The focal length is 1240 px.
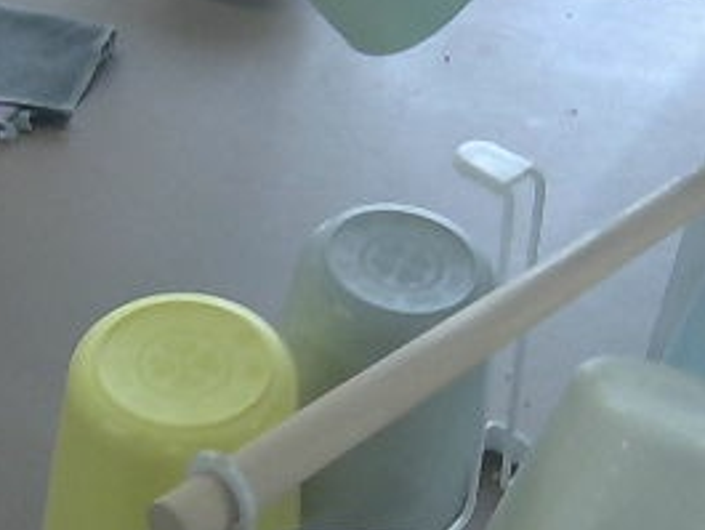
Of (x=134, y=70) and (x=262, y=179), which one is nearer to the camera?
(x=262, y=179)

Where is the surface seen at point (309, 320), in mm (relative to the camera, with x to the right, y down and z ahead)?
(-12, 16, 353)

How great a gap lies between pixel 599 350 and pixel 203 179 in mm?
223

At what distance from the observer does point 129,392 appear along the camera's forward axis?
0.292 m

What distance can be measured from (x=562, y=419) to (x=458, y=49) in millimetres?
494

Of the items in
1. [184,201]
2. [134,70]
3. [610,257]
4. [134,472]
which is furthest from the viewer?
[134,70]

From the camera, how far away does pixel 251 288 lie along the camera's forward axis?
57.9 centimetres

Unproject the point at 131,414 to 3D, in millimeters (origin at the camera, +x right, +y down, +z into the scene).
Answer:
(-52, 35, 288)

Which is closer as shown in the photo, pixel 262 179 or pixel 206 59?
pixel 262 179

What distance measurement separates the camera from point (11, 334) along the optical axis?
0.536 meters

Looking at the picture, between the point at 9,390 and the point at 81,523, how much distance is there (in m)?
0.217

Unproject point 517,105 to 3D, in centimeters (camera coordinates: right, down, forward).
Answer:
(9.7, -9.4, 74.0)

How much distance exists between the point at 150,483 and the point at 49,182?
369 millimetres

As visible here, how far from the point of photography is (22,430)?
19.32 inches

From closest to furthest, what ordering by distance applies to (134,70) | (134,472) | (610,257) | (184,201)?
(134,472), (610,257), (184,201), (134,70)

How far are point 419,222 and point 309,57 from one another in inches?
16.24

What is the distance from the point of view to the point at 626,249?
1.091 feet

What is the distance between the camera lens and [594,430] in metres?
0.314

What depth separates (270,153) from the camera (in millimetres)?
673

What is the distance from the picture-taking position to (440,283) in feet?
1.141

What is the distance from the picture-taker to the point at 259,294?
57.6 centimetres

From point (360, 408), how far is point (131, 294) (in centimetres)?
32.0

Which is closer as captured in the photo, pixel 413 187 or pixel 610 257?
pixel 610 257
